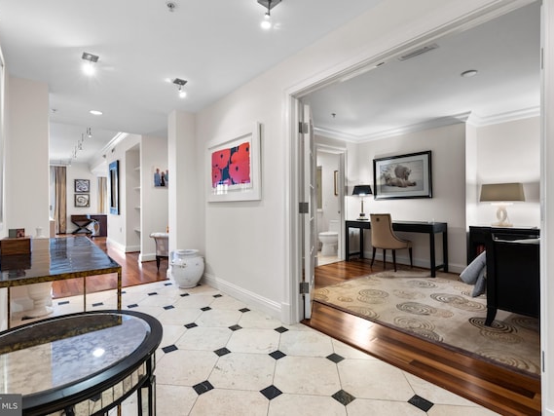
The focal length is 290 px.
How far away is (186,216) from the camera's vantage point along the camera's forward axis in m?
3.88

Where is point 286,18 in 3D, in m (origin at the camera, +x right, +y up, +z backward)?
(0.06, 1.31, -2.04)

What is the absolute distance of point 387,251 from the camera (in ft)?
18.1

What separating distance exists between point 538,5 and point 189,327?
347 centimetres

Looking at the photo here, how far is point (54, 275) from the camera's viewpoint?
118 centimetres

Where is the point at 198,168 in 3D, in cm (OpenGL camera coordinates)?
(-108, 54, -396)

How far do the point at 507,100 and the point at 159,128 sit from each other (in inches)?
199

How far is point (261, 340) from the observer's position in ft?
7.46

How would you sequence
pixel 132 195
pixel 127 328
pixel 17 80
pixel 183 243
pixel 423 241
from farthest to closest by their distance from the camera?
pixel 132 195
pixel 423 241
pixel 183 243
pixel 17 80
pixel 127 328

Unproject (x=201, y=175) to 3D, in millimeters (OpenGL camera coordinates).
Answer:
(-1020, 430, -3890)

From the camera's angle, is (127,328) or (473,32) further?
(473,32)

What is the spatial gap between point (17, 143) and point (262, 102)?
243 cm

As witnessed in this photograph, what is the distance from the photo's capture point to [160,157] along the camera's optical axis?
5.84 meters

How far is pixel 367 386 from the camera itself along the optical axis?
1740 mm

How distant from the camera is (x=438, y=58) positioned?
110 inches

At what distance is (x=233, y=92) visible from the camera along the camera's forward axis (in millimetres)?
3271

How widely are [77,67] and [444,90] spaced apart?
389cm

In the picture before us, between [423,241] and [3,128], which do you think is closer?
[3,128]

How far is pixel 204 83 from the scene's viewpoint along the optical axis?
3.05m

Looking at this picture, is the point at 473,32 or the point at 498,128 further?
the point at 498,128

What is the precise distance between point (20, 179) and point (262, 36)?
268cm

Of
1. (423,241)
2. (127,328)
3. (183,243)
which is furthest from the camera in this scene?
(423,241)

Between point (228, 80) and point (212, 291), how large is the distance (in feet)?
7.82
